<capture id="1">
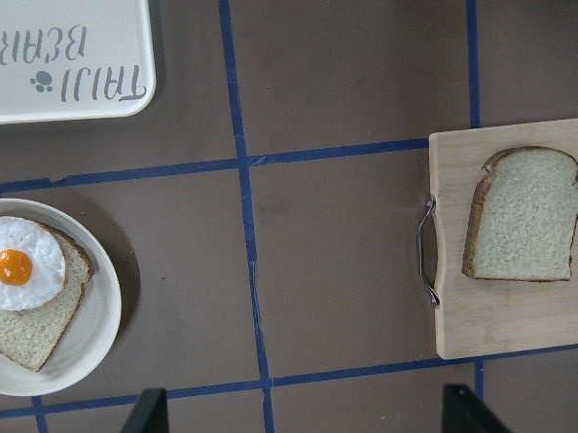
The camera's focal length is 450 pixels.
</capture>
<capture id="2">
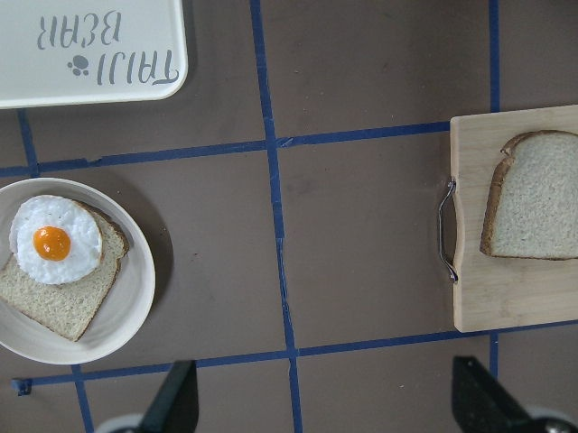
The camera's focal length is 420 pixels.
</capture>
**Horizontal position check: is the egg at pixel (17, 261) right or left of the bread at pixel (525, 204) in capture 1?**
Left

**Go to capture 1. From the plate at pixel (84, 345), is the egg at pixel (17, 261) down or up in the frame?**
Up

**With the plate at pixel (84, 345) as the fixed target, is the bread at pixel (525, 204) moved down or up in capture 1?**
Down

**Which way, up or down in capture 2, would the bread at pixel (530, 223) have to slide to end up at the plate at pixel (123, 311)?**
Down

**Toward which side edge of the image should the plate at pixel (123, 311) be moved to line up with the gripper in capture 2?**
Right

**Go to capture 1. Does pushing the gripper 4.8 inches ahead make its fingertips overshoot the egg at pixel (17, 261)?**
No

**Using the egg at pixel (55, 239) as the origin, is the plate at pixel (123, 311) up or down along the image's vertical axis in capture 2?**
Down

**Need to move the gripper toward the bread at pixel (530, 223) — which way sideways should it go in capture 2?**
Right

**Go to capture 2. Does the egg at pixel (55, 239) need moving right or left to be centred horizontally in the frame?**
Right

